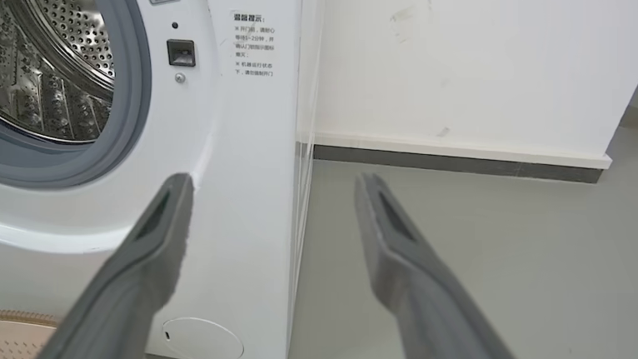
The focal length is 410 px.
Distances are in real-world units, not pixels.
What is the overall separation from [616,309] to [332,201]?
533 mm

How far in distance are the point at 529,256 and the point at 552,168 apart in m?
0.29

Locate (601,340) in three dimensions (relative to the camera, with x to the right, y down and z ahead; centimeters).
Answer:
(44.2, 25.2, 69.7)

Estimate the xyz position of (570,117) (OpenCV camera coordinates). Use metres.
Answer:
(0.542, -0.136, 0.948)

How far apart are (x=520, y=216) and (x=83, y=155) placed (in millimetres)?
859

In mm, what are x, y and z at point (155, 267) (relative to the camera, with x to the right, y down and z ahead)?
(-32, 17, 78)

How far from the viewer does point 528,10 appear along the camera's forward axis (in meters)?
0.82

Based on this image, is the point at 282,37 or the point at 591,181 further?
the point at 591,181

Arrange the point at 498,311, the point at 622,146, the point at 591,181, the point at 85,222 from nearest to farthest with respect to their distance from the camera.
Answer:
the point at 85,222
the point at 498,311
the point at 591,181
the point at 622,146

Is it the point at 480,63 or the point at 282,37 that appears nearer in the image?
the point at 282,37

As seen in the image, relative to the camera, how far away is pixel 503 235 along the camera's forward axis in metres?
0.88

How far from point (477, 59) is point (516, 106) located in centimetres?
14.5

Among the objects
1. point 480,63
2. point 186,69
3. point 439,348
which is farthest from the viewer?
point 480,63

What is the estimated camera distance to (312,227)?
2.801 ft

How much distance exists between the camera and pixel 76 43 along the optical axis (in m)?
0.67

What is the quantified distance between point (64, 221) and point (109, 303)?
1.524ft

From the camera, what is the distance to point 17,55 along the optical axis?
61.2 cm

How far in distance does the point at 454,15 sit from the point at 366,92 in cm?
23.4

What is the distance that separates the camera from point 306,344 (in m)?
0.65

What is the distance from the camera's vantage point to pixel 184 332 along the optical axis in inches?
20.93

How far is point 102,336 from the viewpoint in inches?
2.46

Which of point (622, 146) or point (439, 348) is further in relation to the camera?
point (622, 146)

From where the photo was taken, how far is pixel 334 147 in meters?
1.04
